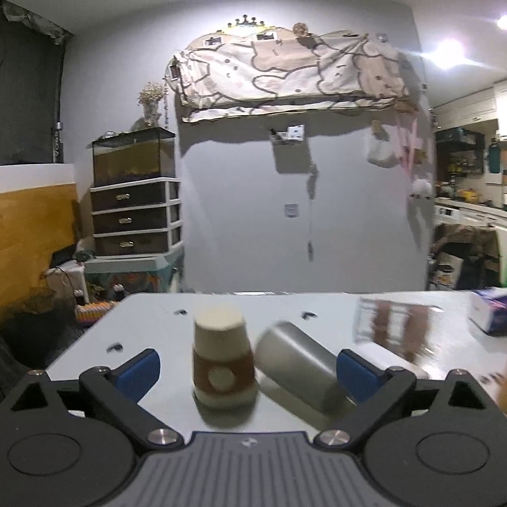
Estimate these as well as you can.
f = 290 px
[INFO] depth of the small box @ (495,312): 39 cm
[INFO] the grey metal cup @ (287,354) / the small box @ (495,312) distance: 41 cm
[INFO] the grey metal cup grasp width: 7 cm
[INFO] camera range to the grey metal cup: 32 cm
